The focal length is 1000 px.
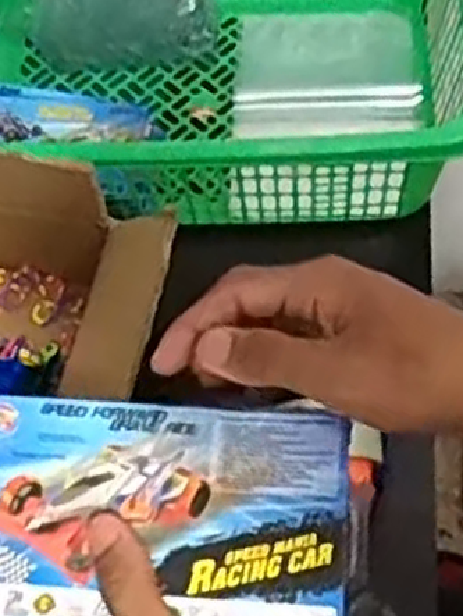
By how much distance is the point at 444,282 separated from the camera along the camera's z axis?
1.686 m

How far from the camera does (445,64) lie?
3.072 ft

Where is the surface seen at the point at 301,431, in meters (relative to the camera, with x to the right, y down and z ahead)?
(0.030, 0.053, 0.432)

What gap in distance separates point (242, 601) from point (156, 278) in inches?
14.47

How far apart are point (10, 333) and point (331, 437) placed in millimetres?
550

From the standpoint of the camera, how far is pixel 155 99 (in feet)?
3.405

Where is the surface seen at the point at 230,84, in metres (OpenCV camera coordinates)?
(-0.001, -0.235, 1.036)

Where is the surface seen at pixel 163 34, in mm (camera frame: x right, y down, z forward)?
(-69, -279, 1002)

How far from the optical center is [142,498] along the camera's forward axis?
0.430 meters

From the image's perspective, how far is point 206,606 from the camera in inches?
16.06

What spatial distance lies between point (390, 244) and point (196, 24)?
0.290 metres

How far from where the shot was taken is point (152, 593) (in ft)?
1.306

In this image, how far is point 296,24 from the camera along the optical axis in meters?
1.051

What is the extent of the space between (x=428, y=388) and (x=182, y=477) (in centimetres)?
11.1

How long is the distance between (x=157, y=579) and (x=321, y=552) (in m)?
0.067

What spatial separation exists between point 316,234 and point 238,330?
545 millimetres

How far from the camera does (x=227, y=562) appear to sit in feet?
1.364

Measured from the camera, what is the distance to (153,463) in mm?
435
